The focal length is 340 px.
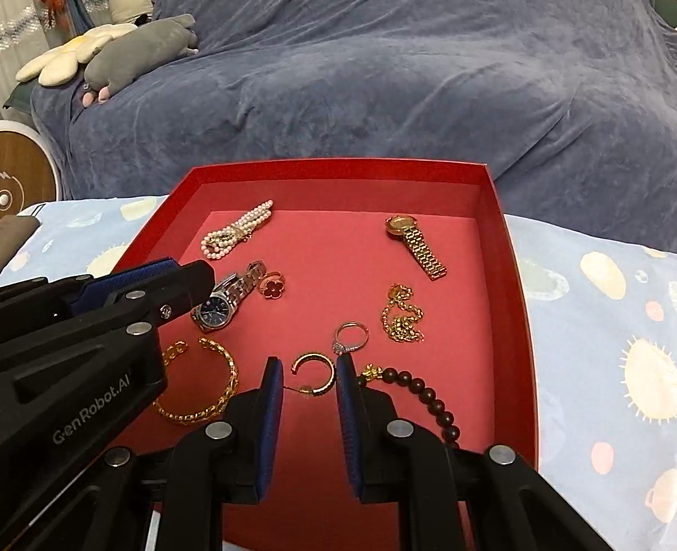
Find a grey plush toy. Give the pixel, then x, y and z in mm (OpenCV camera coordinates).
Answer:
(137, 49), at (-620, -730, 761)

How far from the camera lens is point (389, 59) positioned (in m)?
0.593

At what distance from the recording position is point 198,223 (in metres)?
0.277

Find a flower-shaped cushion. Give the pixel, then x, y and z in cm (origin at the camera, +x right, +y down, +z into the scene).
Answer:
(71, 54), at (-91.2, -78.9, 71.5)

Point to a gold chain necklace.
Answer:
(401, 316)

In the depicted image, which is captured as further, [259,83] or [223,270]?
[259,83]

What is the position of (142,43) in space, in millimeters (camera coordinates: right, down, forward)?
(-611, -758, 767)

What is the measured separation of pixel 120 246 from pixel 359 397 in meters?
0.292

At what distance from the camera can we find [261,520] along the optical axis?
0.128 metres

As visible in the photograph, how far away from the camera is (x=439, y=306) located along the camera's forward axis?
20.3cm

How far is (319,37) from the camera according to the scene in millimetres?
798

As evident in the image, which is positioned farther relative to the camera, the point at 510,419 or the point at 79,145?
the point at 79,145

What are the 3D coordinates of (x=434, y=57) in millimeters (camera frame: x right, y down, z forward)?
(211, -452, 585)

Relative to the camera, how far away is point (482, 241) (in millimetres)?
224

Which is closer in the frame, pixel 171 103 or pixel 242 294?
pixel 242 294

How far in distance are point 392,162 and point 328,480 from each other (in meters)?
0.206

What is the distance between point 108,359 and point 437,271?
193mm

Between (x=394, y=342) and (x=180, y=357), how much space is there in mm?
133

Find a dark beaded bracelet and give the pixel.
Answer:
[423, 394]

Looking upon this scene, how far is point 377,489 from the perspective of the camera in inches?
2.63

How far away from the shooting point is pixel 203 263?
0.451 ft

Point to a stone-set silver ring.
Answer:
[352,336]
